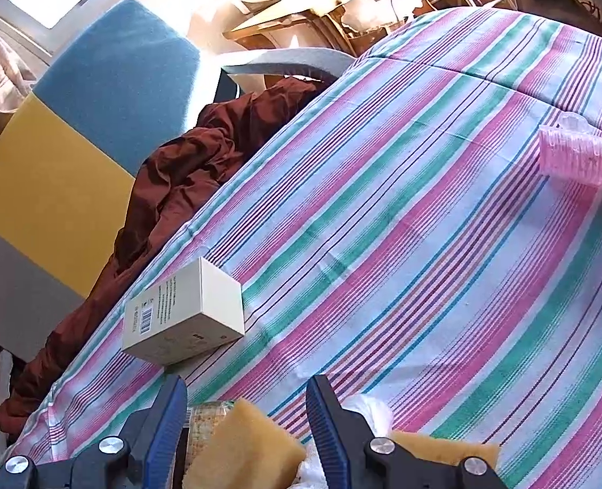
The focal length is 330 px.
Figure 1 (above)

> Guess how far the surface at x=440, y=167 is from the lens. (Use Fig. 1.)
23.3cm
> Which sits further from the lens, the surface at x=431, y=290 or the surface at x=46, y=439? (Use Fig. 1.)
the surface at x=46, y=439
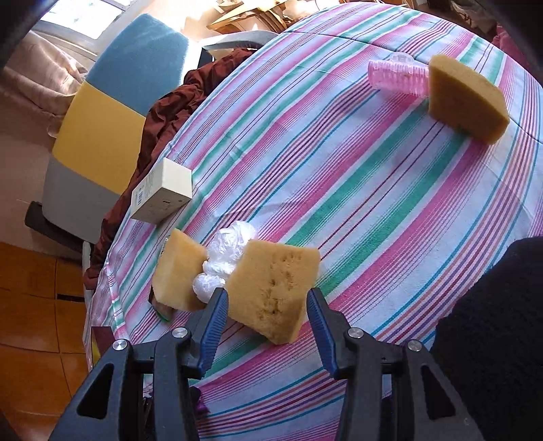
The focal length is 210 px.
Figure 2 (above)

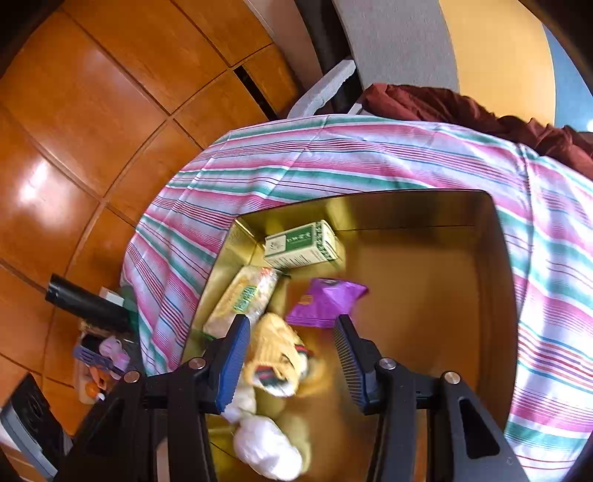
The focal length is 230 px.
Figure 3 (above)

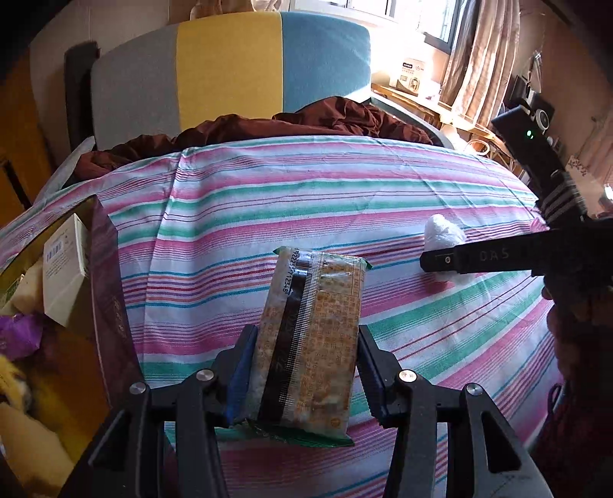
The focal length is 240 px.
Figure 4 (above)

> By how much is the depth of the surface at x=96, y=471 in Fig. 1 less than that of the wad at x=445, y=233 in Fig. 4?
12.8cm
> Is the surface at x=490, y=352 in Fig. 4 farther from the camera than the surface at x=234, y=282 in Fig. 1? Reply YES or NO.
NO
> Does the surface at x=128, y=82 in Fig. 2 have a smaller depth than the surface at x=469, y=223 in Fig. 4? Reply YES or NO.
NO
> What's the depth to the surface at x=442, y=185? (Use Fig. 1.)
22.5cm
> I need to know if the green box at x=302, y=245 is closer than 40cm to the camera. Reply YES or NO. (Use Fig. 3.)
YES
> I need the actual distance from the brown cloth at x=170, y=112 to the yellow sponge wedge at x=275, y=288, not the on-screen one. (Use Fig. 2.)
55.7cm
